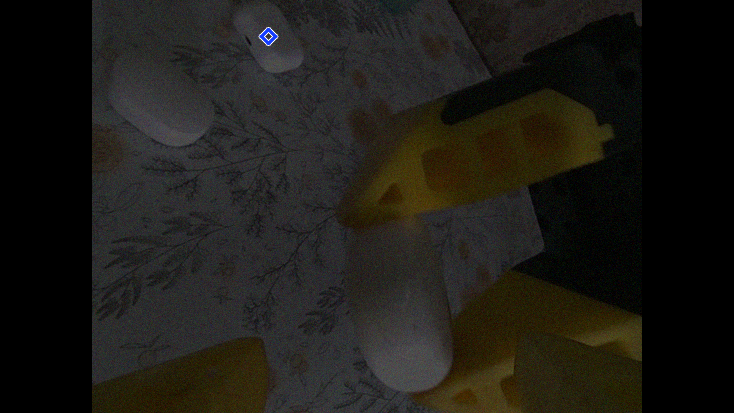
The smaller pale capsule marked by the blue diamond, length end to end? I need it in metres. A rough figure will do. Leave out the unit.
0.06

